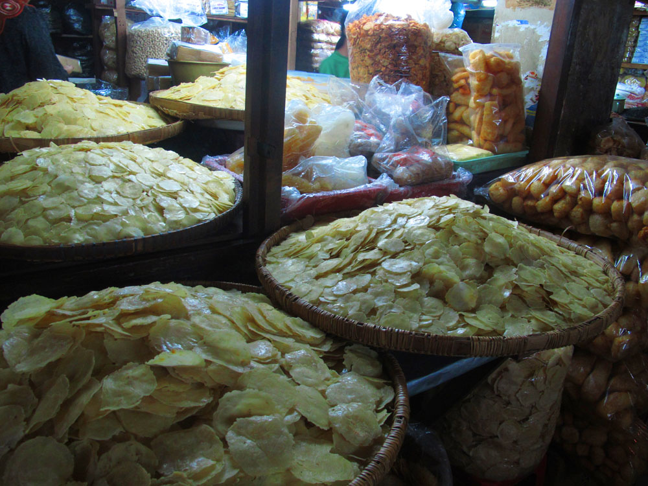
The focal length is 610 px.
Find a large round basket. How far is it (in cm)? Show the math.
Location: (442, 341)
Edge pixels: (268, 294), (610, 323)
Size in the image = sqrt((610 - 268)^2 + (323 - 294)^2) = 343 px
Physical size ≈ 62.0 cm
Depth = focal length * physical size / size in the image = 610 * 62.0 / 343 = 110.3 cm
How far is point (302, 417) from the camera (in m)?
0.975
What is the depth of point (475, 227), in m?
1.280
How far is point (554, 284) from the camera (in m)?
1.229
